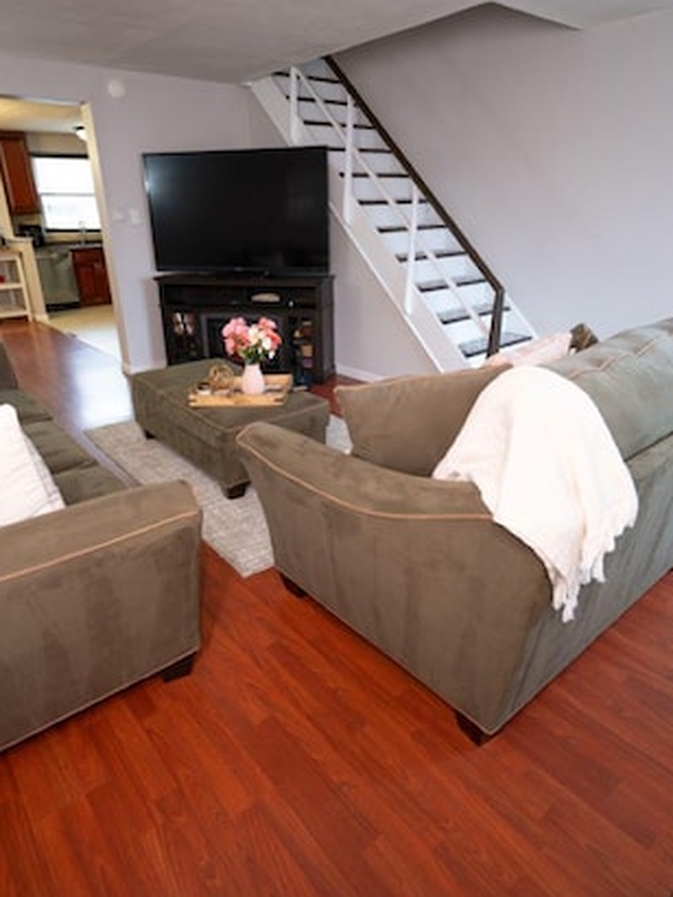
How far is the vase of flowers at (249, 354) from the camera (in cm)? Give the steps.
Edges: (259, 318), (259, 395)
Physical size ≈ 36.8 cm
Apparent size = 395 − 318 = 77 px
Focal length ≈ 560 px
Depth = focal length × physical size ÷ apparent size = 560 × 36.8 ÷ 77 = 267.6 cm
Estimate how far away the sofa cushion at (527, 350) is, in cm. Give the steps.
Edges: (483, 365), (572, 338)
Physical size ≈ 28.1 cm
Apparent size = √((572 − 483)² + (365 − 338)²) = 93 px
Depth = focal length × physical size ÷ apparent size = 560 × 28.1 ÷ 93 = 169.2 cm
